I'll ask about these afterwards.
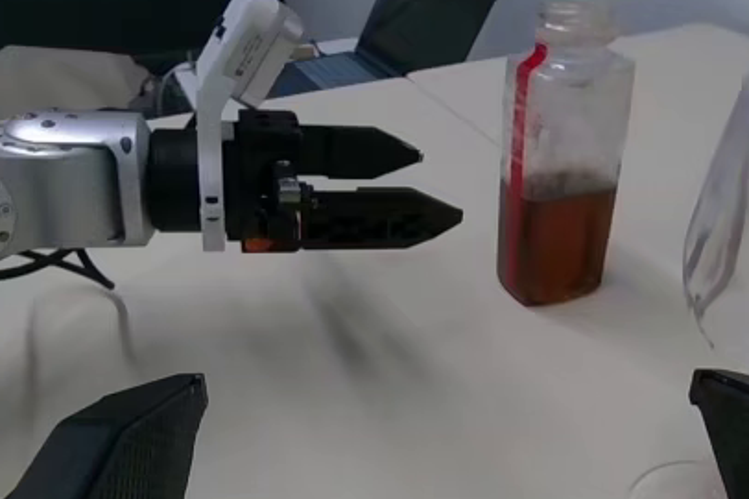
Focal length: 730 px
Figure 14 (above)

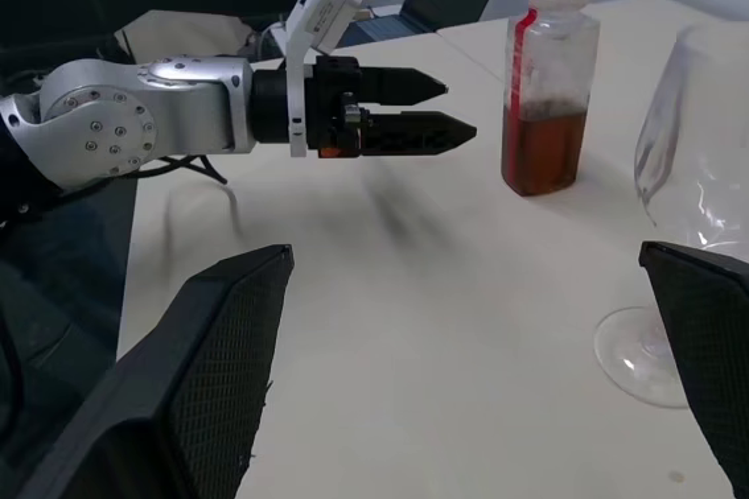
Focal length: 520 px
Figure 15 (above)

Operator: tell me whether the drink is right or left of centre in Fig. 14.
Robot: Right.
